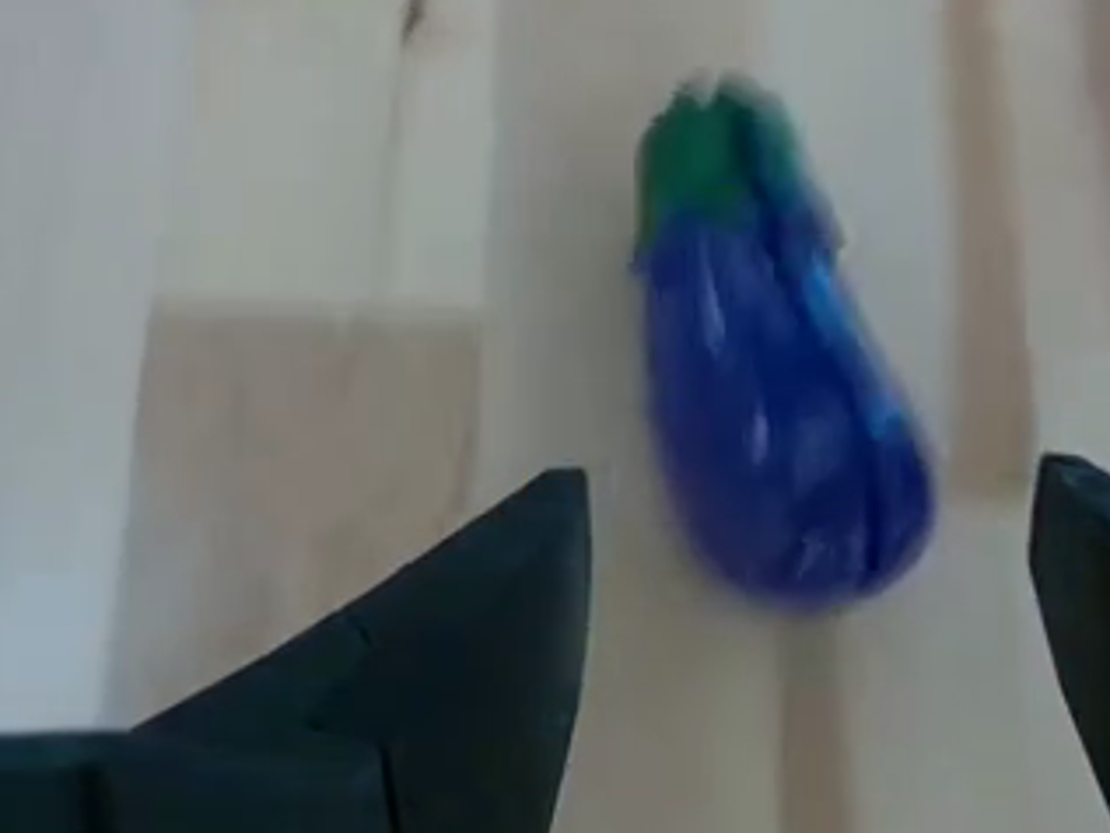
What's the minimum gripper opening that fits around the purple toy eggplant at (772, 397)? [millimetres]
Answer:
30 millimetres.
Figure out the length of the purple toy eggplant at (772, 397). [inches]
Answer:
2.8 inches.
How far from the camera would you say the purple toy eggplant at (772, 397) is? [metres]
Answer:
0.142 metres.
